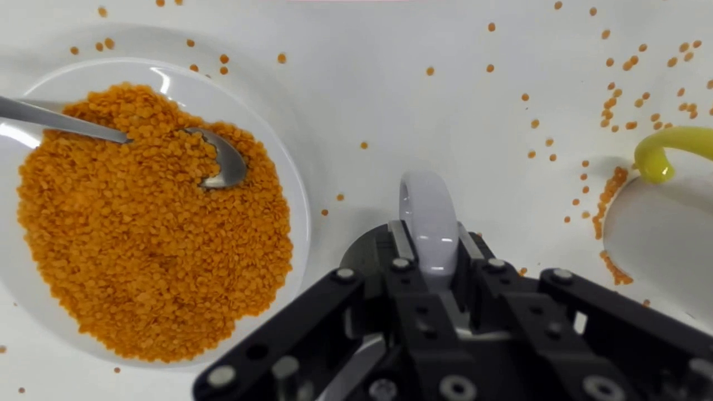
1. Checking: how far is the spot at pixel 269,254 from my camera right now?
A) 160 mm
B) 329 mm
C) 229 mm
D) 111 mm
C)
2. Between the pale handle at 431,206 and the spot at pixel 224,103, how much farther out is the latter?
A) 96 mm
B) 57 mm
B)
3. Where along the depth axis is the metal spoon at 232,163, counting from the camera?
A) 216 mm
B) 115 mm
A)
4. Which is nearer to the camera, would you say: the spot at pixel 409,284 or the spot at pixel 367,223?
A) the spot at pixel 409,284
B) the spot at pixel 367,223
A)
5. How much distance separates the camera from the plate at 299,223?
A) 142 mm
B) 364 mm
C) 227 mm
C)
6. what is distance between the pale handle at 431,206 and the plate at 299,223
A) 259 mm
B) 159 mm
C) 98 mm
C)
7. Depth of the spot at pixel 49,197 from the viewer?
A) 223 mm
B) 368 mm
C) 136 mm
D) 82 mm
A)
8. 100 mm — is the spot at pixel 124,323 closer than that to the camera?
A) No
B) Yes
A)
